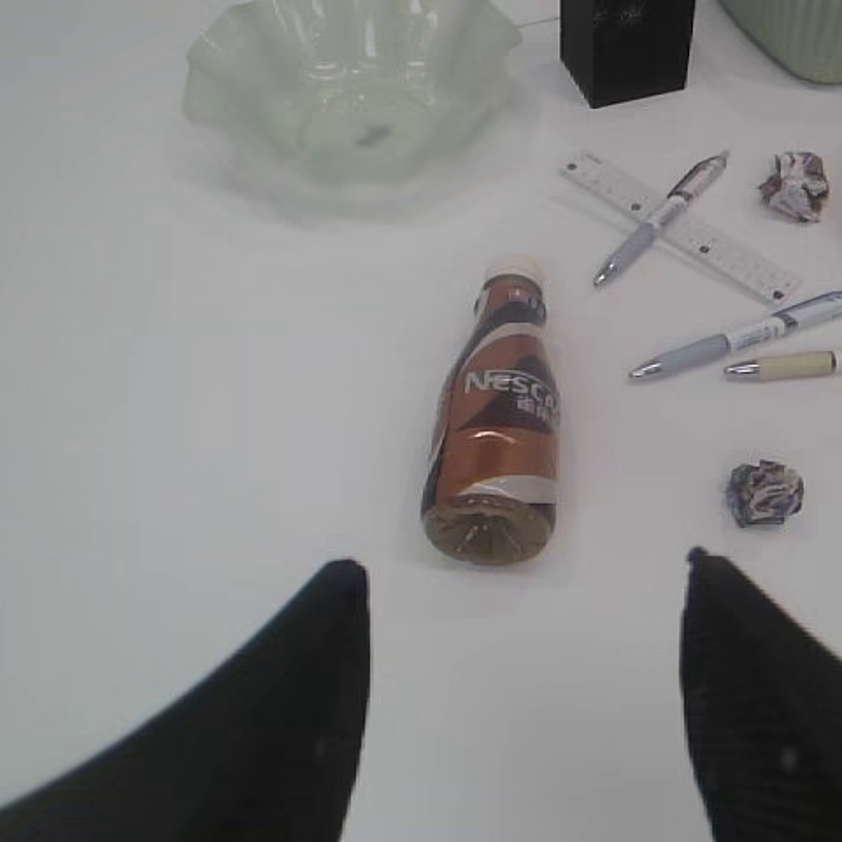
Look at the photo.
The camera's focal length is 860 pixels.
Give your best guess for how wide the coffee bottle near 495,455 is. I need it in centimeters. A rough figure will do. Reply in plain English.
Edge to edge, the coffee bottle near 495,455 spans 5 cm.
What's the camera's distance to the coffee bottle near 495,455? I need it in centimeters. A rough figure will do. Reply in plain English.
From where the picture was taken, the coffee bottle near 495,455 is about 36 cm away.
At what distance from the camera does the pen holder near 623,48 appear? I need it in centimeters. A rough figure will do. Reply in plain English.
Along the camera's viewing axis, the pen holder near 623,48 is 58 cm out.
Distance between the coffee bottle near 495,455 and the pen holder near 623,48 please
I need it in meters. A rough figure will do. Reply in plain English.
The coffee bottle near 495,455 and the pen holder near 623,48 sit about 0.35 m from each other.
